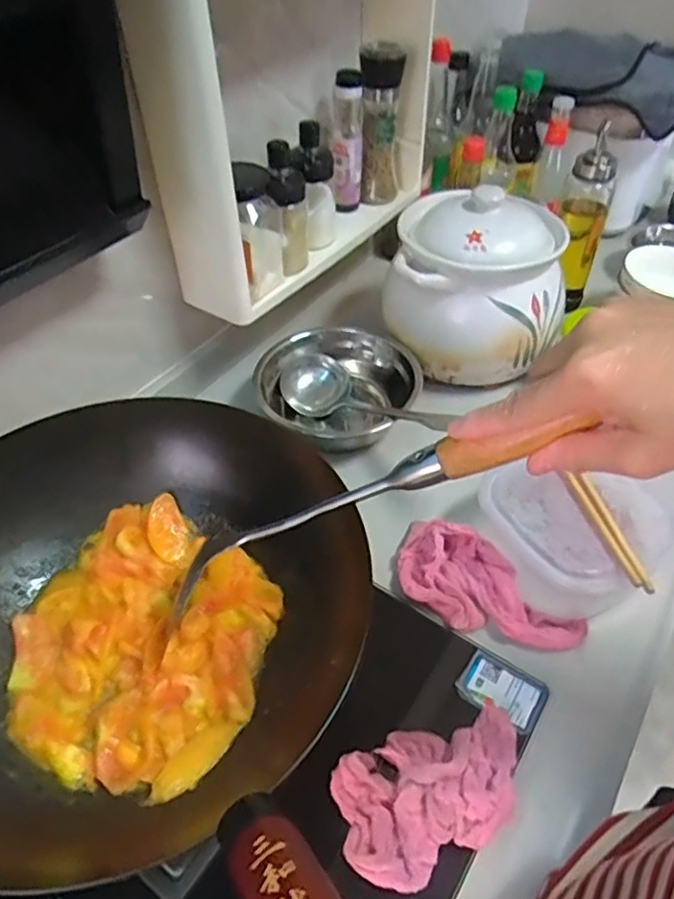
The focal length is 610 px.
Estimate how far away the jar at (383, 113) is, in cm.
78.3
